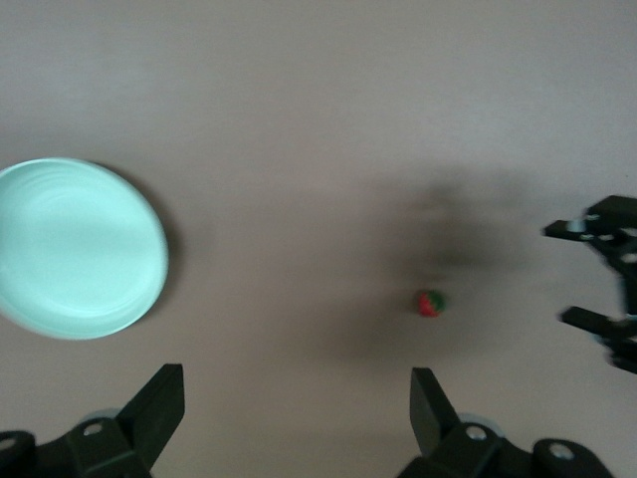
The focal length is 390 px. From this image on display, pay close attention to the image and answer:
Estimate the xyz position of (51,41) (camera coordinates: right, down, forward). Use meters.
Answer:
(-0.263, -0.197, 0.373)

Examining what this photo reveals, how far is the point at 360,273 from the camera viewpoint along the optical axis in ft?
1.539

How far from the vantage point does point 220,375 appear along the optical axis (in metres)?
0.490

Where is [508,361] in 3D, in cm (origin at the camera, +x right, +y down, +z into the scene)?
(25.6, 16.3, 52.7)

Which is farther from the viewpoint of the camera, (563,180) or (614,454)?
(614,454)

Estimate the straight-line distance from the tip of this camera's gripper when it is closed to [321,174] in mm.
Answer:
302

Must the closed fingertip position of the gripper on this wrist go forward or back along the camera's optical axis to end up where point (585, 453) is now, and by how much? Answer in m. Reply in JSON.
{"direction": "back", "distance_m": 0.069}

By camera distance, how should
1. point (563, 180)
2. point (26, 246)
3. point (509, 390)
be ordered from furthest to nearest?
point (509, 390)
point (563, 180)
point (26, 246)

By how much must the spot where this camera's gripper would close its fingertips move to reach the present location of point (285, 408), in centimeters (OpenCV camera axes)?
(-3.8, 15.8, 34.8)

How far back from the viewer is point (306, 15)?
38.7 centimetres

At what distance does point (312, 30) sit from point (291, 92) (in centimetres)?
6.4

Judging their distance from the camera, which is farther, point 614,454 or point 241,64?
point 614,454

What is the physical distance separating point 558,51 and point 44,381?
28.11 inches

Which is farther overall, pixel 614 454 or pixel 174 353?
pixel 614 454

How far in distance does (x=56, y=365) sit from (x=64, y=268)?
0.132 metres

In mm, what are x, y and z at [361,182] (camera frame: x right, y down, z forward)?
(46, -69, 439)

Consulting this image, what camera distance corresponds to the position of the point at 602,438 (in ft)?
1.909

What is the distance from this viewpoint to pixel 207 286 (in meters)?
0.456

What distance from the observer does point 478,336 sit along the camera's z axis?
1.675 feet

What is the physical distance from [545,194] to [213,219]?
1.299 feet

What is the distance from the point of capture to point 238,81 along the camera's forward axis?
0.398m

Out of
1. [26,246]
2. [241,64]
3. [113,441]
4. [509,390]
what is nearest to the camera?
[113,441]

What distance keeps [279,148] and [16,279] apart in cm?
32.5

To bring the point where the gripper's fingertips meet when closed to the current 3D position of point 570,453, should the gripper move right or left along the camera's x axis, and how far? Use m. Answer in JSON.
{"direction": "right", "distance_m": 0.071}

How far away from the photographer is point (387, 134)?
427mm

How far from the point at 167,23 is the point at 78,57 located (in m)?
0.095

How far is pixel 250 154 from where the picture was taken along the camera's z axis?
41.9cm
